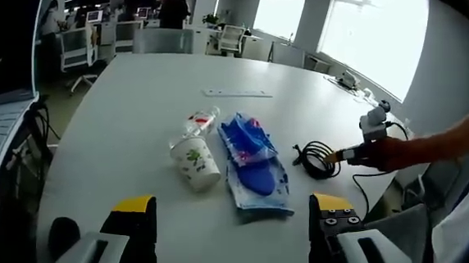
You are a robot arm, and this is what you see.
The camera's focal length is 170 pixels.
Tell me the distance from the viewpoint to the white paper cup near column 193, row 160. (Unit: mm)
Answer:
273 mm
What gripper opening do I need for the white paper cup near column 193, row 160? (Unit: mm)
Answer:
61 mm
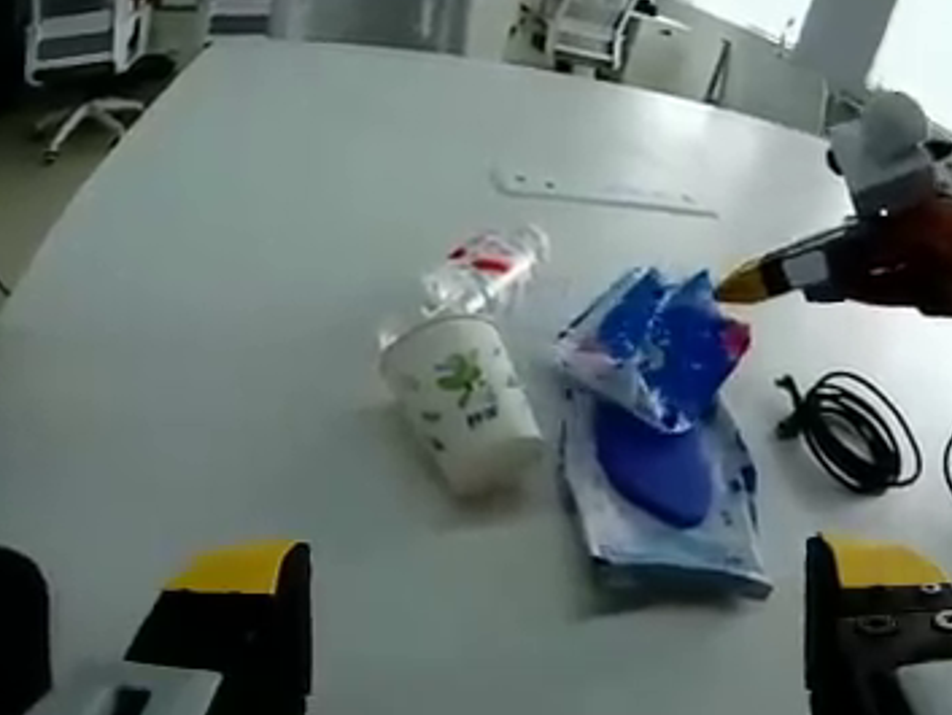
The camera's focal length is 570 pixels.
Tell me the distance from the viewpoint to the white paper cup near column 449, row 370. (Unit: mm)
Answer:
284 mm
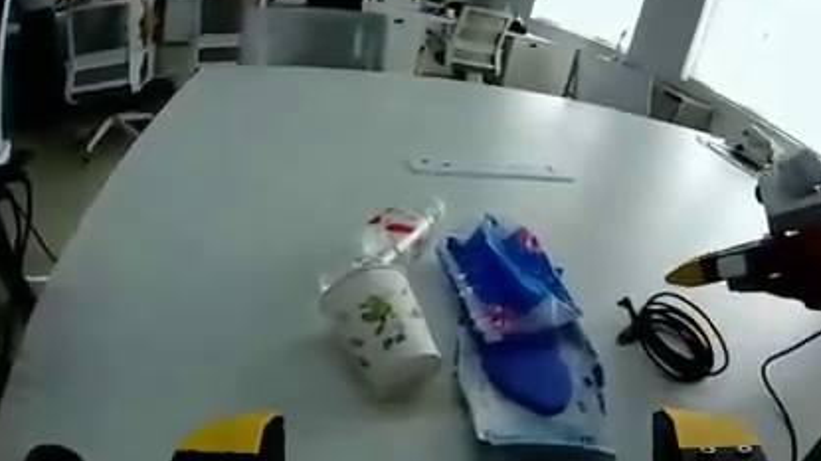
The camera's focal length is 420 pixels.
Tell me the distance from the viewpoint to the white paper cup near column 370, row 307. (Unit: mm)
Answer:
280 mm
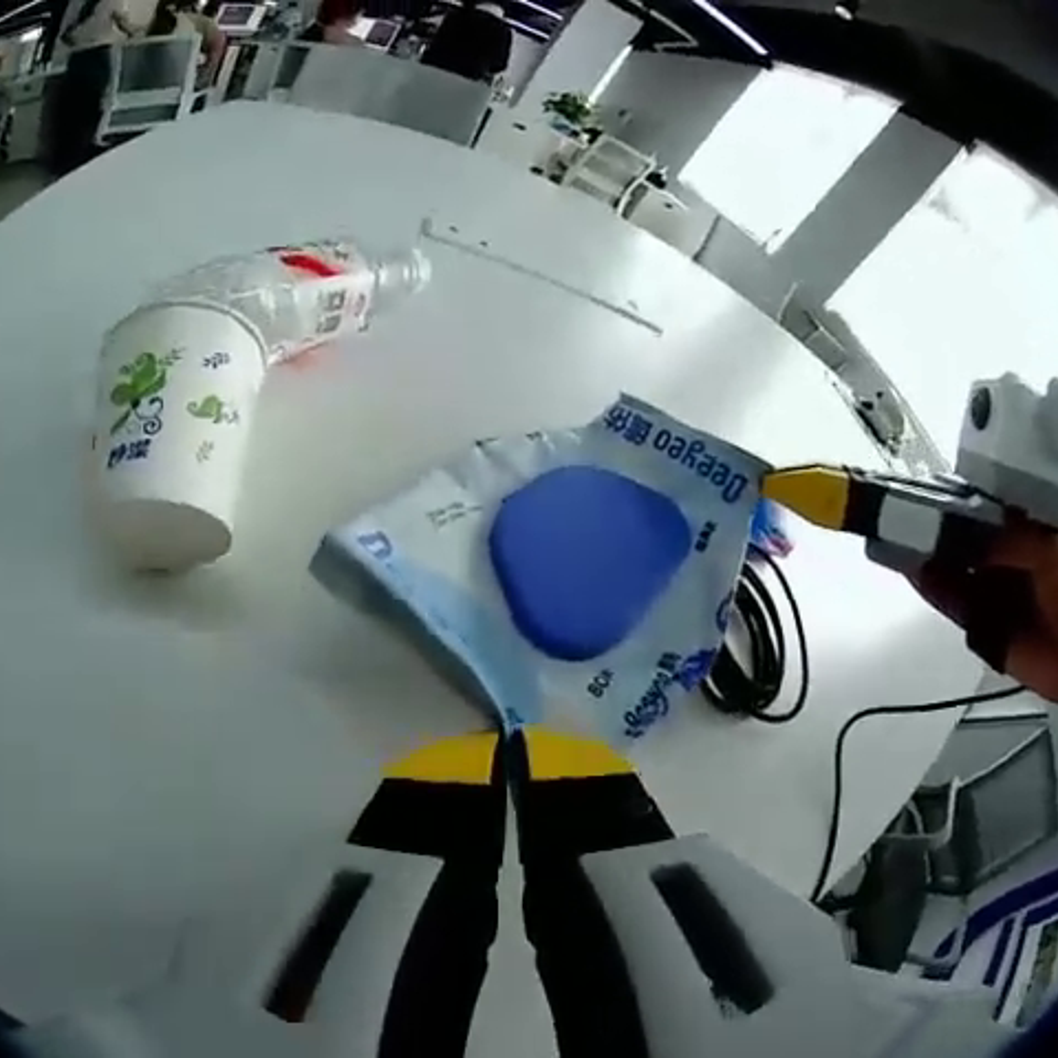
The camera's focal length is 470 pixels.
Tell me the distance from the viewpoint to the wipes pack near column 558, row 567. (Unit: mm)
Answer:
193 mm
